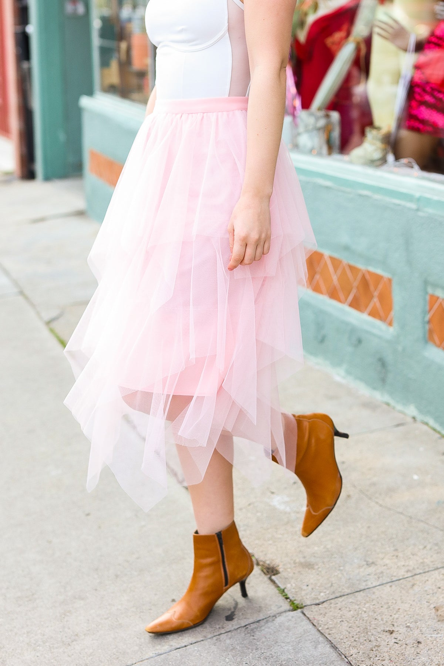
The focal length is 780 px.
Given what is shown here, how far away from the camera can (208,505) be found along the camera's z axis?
6.64 feet

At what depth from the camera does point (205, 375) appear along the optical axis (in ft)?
6.07

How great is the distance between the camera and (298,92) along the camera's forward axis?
14.2 feet

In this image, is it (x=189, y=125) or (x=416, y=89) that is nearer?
(x=189, y=125)

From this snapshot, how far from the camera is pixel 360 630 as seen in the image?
6.79 ft

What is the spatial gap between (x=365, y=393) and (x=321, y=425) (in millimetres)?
1422

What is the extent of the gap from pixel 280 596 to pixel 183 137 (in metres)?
1.31

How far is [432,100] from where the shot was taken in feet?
12.0

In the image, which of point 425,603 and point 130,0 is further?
point 130,0

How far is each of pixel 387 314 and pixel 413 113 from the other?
3.60ft

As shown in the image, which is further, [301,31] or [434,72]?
[301,31]

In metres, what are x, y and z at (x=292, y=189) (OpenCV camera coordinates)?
(0.18, -0.37, 2.00)

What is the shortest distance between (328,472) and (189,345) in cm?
62

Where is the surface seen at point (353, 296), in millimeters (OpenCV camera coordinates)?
(606, -170, 3584)

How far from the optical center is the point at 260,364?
6.22 ft

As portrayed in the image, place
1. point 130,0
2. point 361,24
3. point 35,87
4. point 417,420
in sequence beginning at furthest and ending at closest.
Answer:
point 35,87 → point 130,0 → point 361,24 → point 417,420

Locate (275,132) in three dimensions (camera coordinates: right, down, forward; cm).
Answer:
(12, -45, 176)

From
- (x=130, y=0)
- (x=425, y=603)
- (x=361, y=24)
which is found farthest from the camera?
(x=130, y=0)

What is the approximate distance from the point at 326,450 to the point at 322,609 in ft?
1.45

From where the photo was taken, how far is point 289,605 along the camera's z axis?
219cm

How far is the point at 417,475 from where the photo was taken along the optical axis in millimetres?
2854

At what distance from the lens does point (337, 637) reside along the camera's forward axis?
2.05 m

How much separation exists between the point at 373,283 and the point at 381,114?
3.51 feet
